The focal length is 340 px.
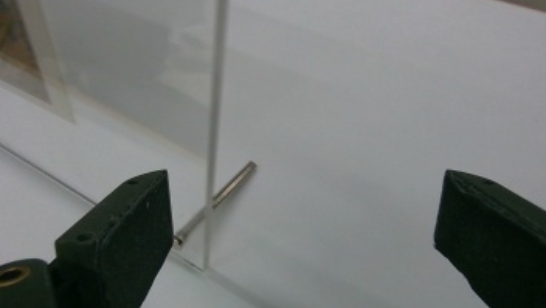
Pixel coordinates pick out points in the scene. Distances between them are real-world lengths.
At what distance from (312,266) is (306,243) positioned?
0.042 ft

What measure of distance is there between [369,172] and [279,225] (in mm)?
69

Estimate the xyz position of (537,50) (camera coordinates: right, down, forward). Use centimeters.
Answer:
(25.3, -9.9, 32.2)

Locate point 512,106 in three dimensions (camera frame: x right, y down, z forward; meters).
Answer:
(0.189, -0.038, 0.264)

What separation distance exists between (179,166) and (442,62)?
241mm

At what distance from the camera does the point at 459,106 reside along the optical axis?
0.259m

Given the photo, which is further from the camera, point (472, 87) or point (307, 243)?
point (472, 87)

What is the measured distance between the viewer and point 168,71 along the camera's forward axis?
26.0cm

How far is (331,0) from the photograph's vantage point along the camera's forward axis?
35.6 centimetres

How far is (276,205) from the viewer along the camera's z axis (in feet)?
0.625

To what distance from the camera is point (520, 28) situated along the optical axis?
34.9cm

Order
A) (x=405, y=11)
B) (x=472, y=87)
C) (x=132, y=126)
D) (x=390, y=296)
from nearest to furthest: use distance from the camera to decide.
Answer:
(x=390, y=296), (x=132, y=126), (x=472, y=87), (x=405, y=11)

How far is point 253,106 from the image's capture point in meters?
0.242

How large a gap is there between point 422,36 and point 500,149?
5.62 inches

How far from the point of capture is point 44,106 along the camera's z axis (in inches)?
8.92

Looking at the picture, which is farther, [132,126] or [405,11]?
[405,11]

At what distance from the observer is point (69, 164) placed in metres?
0.197

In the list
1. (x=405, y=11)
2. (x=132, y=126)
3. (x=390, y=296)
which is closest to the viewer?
(x=390, y=296)

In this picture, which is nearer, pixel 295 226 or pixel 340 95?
pixel 295 226

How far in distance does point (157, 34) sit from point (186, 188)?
0.163 meters

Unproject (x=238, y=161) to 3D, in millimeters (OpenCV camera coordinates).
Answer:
(-21, 5, 208)

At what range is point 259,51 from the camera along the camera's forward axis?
287 mm

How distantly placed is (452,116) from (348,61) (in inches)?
3.69
